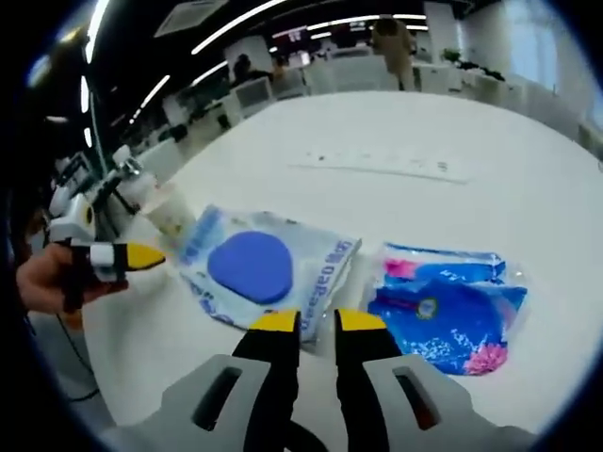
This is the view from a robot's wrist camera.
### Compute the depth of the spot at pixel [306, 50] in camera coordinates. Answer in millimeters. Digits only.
2496

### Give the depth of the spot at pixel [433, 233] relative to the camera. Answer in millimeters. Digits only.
173

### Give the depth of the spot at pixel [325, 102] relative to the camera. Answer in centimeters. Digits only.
64

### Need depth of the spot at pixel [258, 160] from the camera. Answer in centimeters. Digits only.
39

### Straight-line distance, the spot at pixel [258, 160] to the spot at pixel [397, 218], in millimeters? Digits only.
300

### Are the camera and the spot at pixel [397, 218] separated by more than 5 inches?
Yes.

